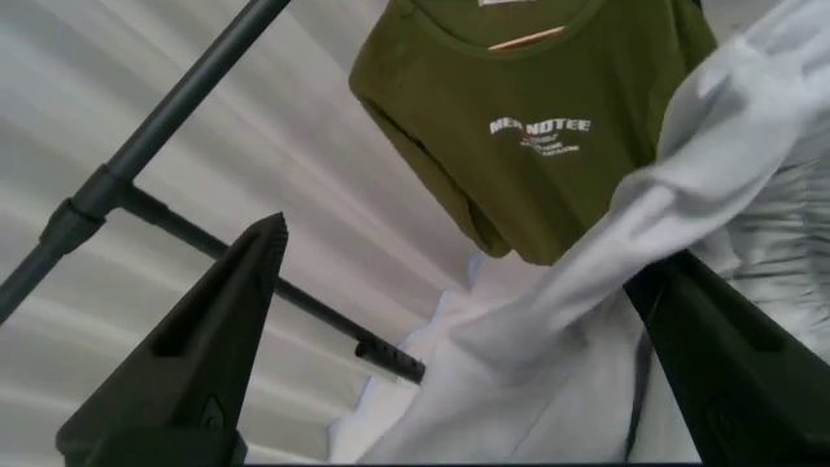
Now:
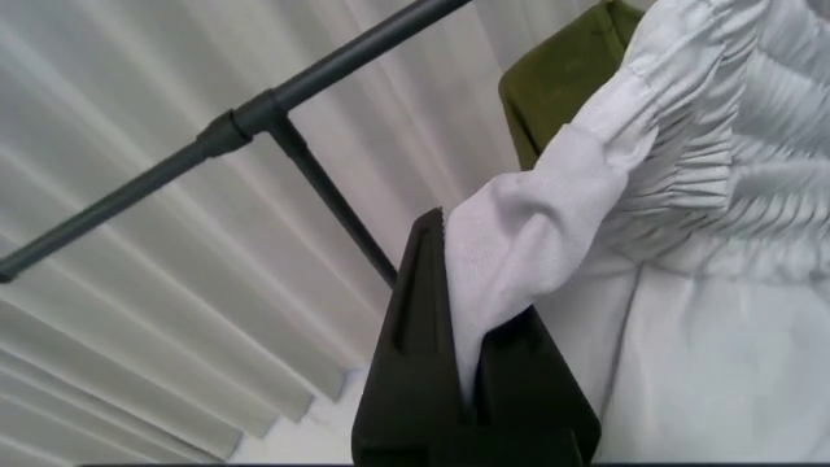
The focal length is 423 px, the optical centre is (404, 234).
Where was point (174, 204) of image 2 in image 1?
[69, 326]
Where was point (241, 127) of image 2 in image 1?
[87, 213]
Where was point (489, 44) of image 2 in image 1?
[328, 56]
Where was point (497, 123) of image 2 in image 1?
[367, 125]
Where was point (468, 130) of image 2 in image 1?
[344, 141]
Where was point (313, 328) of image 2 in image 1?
[275, 389]
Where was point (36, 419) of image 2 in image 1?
out of view
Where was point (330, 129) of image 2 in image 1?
[207, 188]
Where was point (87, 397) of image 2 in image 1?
out of view
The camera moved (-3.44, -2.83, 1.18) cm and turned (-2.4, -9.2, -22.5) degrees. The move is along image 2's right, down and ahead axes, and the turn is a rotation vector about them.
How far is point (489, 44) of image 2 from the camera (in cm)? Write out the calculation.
In image 1: (328, 56)
Lens distortion: small
Corrected for the turn = (328, 56) rotated by (2.4, 9.2, 22.5) degrees = (472, 33)
Parallax in x = 472 − 489 = -17 px
Pixels from centre = 472 − 404 = 68 px
Depth = (focal length × move right − pixels from centre × move ahead) / parallax = (423 × (-3.44) − 68 × 1.18) / (-17) = (-1455.12 − 80.24) / (-17) = -1535.36 / (-17) = 90.3 cm
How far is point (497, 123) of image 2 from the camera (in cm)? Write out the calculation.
In image 1: (367, 125)
Lens distortion: small
Corrected for the turn = (367, 125) rotated by (2.4, 9.2, 22.5) degrees = (482, 113)
Parallax in x = 482 − 497 = -15 px
Pixels from centre = 482 − 404 = 78 px
Depth = (focal length × move right − pixels from centre × move ahead) / parallax = (423 × (-3.44) − 78 × 1.18) / (-15) = (-1455.12 − 92.04) / (-15) = -1547.16 / (-15) = 103.1 cm
